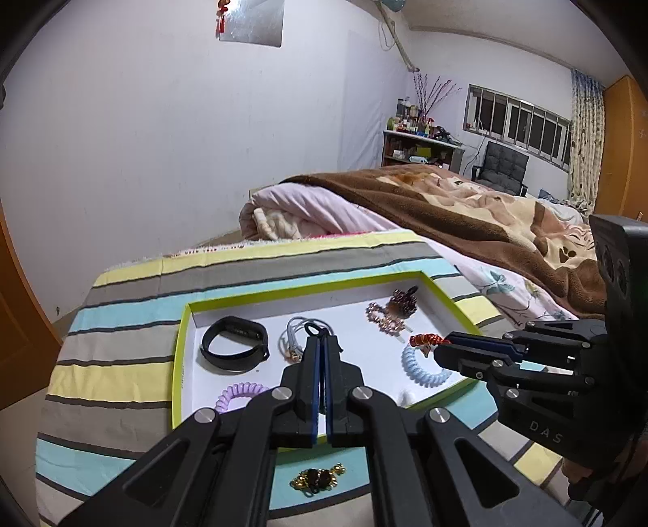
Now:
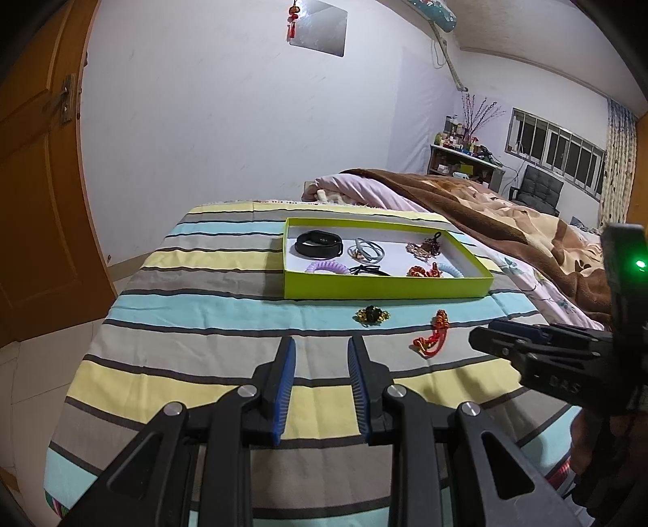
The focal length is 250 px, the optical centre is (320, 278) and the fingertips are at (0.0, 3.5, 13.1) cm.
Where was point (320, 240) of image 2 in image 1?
[237, 332]
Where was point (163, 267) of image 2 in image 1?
[63, 396]
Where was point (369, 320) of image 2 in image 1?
[314, 486]
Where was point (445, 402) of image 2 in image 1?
out of view
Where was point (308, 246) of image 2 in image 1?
[218, 356]
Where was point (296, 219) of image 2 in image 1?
[202, 303]
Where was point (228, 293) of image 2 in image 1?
[128, 452]
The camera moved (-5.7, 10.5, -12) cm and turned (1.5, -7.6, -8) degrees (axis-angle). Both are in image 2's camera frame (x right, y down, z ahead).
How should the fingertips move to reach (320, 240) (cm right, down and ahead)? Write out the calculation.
Same point in image 1: (237, 332)
Lens distortion: small
Corrected for the turn = (237, 332) rotated by (-1.5, 7.6, 8) degrees = (265, 327)
Shift in y = 327 - 240 = 87 px
Pixels from centre = 327 - 278 = 49 px
Depth = (focal length * move down - pixels from centre * move ahead) / shift = (250 * 10.5 - 49 * (-12)) / 87 = (2625 - (-588)) / 87 = 3213 / 87 = 36.9 cm
Right of the camera = (x - centre x) * depth / focal length = (320 - 320) * 36.9 / 250 = 0.0 cm
Down from the camera = (y - centre y) * depth / focal length = (240 - 278) * 36.9 / 250 = -5.6 cm
Offset = (right, down, depth) - fingertips = (0.0, -5.6, 36.9) - (0.0, 3.5, 13.1) = (0.0, -9.1, 23.8) cm
Between the fingers? no
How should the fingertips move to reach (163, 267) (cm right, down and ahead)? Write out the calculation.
Same point in image 1: (63, 396)
Lens distortion: too large to triangulate
Estimated depth: about 28.1 cm
Right of the camera: about -20.6 cm
Down from the camera: about -1.4 cm
Offset = (right, down, depth) - fingertips = (-20.6, -1.4, 28.1) - (0.0, 3.5, 13.1) = (-20.6, -4.9, 15.0) cm
Between the fingers? no
